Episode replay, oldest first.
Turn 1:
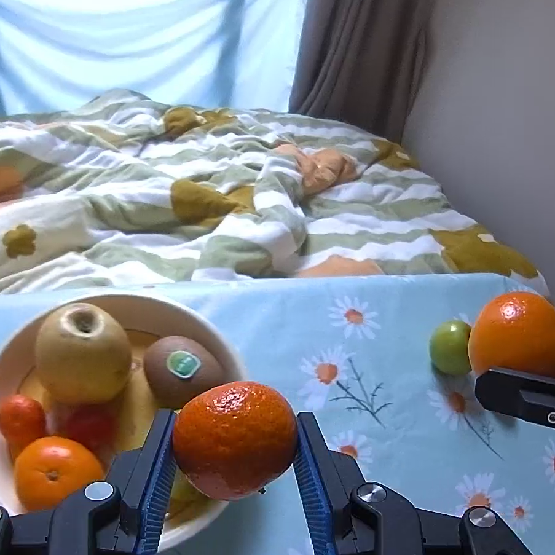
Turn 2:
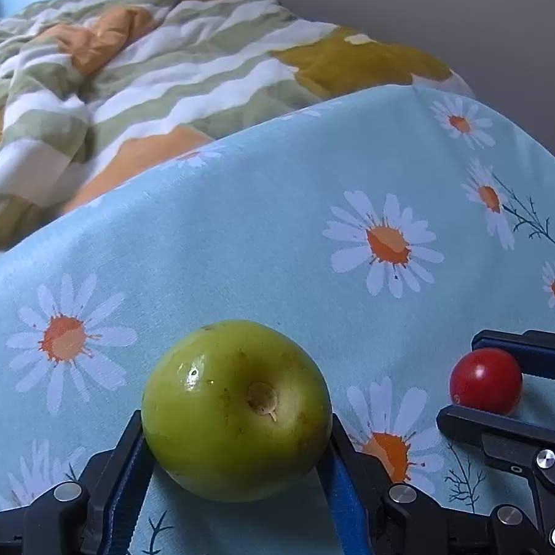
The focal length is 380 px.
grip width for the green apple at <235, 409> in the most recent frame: 48 millimeters
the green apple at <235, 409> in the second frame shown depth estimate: 85 millimeters
